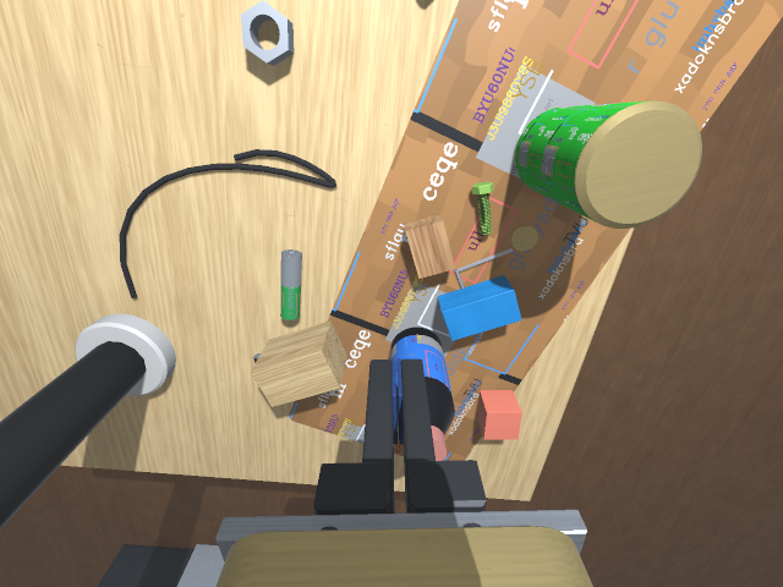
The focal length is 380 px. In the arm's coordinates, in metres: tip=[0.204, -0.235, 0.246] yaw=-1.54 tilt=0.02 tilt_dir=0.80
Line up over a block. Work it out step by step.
Block: pixel (430, 246)
Where the gripper would land: (395, 238)
Error right in the image ≈ 0.030 m
Error up in the image ≈ -0.001 m
Image right, in the arm's axes = (cos(yaw), sin(yaw)) = (cos(-1.54), sin(-1.54)) = (0.031, -1.000)
Image up, in the arm's axes = (-sin(yaw), cos(yaw)) = (1.000, 0.031)
Move = error right × image right + error up × image up = 0.030 × (0.031, -1.000) + (-0.001) × (1.000, 0.031) = (0.000, -0.030) m
Goal = tip + move = (0.204, -0.235) + (0.000, -0.030) = (0.204, -0.265) m
Distance to move = √(0.000² + (-0.030)²) = 0.030 m
Lined up to begin with (within 0.02 m)? 0.030 ≥ 0.02, so no
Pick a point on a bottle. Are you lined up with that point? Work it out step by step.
Bottle: pixel (434, 377)
Where the gripper would land: (395, 238)
Error right in the image ≈ 0.030 m
Error up in the image ≈ -0.097 m
Image right, in the arm's axes = (cos(yaw), sin(yaw)) = (cos(-1.54), sin(-1.54)) = (0.031, -1.000)
Image up, in the arm's axes = (-sin(yaw), cos(yaw)) = (1.000, 0.031)
Move = error right × image right + error up × image up = 0.030 × (0.031, -1.000) + (-0.097) × (1.000, 0.031) = (-0.096, -0.033) m
Goal = tip + move = (0.204, -0.235) + (-0.096, -0.033) = (0.108, -0.268) m
Distance to move = √((-0.096)² + (-0.033)²) = 0.102 m
Lined up (within 0.02 m)? 0.102 ≥ 0.02, so no
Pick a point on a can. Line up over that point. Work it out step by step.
Can: pixel (612, 159)
Where the gripper would land: (395, 238)
Error right in the image ≈ 0.116 m
Error up in the image ≈ 0.075 m
Image right, in the arm's axes = (cos(yaw), sin(yaw)) = (cos(-1.54), sin(-1.54)) = (0.031, -1.000)
Image up, in the arm's axes = (-sin(yaw), cos(yaw)) = (1.000, 0.031)
Move = error right × image right + error up × image up = 0.116 × (0.031, -1.000) + 0.075 × (1.000, 0.031) = (0.079, -0.114) m
Goal = tip + move = (0.204, -0.235) + (0.079, -0.114) = (0.283, -0.349) m
Distance to move = √(0.079² + (-0.114)²) = 0.139 m
Lined up to begin with (within 0.02 m)? 0.139 ≥ 0.02, so no
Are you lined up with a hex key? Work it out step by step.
Hex key: pixel (477, 263)
Where the gripper would land: (395, 238)
Error right in the image ≈ 0.076 m
Error up in the image ≈ -0.025 m
Image right, in the arm's axes = (cos(yaw), sin(yaw)) = (cos(-1.54), sin(-1.54)) = (0.031, -1.000)
Image up, in the arm's axes = (-sin(yaw), cos(yaw)) = (1.000, 0.031)
Move = error right × image right + error up × image up = 0.076 × (0.031, -1.000) + (-0.025) × (1.000, 0.031) = (-0.023, -0.077) m
Goal = tip + move = (0.204, -0.235) + (-0.023, -0.077) = (0.181, -0.312) m
Distance to move = √((-0.023)² + (-0.077)²) = 0.080 m
Lined up (within 0.02 m)? 0.080 ≥ 0.02, so no
